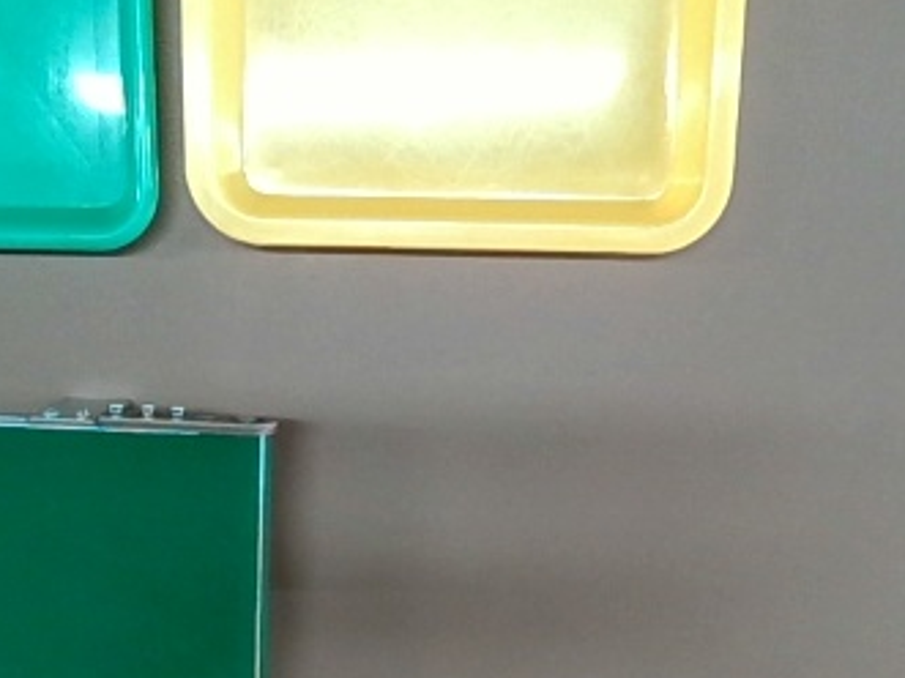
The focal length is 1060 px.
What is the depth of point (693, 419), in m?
0.557
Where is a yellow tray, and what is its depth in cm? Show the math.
Pixel: (463, 4)
Opposite edges: (184, 23), (742, 23)
Size in pixels = 742 − 184 = 558 px
Actual size ≈ 26.4 cm
Distance = focal length × actual size / size in pixels = 1060 × 26.4 / 558 = 50.2 cm
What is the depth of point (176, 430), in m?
0.494
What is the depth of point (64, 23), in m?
0.518
